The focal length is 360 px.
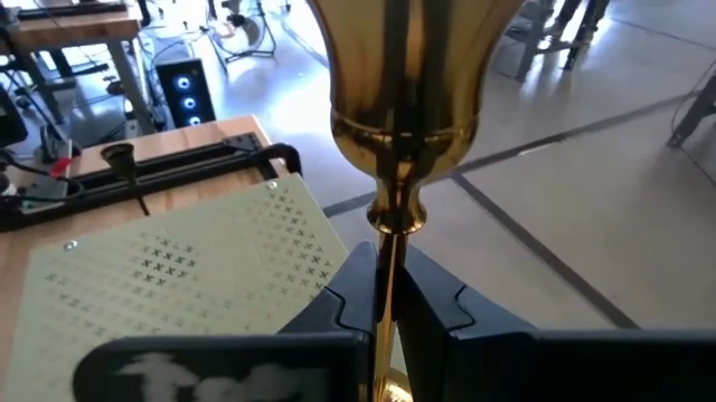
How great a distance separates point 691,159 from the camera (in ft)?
6.925

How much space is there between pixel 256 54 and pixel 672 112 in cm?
325.8

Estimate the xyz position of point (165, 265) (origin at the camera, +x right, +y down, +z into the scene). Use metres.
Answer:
(-0.148, 0.051, 0.281)

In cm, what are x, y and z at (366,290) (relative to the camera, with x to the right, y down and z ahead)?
(0.2, 1.8, 7.3)

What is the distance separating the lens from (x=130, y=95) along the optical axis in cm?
139.4

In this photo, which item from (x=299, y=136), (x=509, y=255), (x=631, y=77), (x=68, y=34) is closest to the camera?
(x=68, y=34)

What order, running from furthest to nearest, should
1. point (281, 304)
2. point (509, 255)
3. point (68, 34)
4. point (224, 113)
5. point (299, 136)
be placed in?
point (224, 113)
point (299, 136)
point (509, 255)
point (68, 34)
point (281, 304)

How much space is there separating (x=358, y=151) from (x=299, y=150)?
2.133 metres

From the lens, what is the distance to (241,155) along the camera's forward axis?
619mm

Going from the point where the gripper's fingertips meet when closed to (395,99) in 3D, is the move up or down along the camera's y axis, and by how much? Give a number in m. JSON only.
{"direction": "up", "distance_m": 0.037}

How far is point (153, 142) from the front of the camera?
676 millimetres

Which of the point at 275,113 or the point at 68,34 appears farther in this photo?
the point at 275,113

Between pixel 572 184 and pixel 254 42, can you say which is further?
pixel 254 42

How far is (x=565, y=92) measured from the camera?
109.08 inches

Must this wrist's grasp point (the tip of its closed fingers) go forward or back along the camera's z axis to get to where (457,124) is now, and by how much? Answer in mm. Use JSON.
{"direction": "back", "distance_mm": 38}

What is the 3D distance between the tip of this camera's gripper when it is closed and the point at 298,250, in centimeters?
19.5

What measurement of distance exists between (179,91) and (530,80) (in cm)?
256.6

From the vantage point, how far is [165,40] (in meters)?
2.123

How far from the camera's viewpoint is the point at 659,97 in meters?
2.700

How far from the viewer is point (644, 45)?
11.461 ft

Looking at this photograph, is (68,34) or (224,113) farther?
(224,113)

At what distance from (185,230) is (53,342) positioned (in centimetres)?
11.2

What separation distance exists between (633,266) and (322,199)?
55.55 inches

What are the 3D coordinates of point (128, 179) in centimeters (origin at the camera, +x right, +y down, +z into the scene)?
(-24.2, -2.1, 38.4)

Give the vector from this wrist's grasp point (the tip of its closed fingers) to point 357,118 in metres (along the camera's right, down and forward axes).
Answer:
(-0.010, -0.034, -0.037)

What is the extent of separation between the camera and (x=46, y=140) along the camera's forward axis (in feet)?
1.949

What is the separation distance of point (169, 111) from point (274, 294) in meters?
2.072
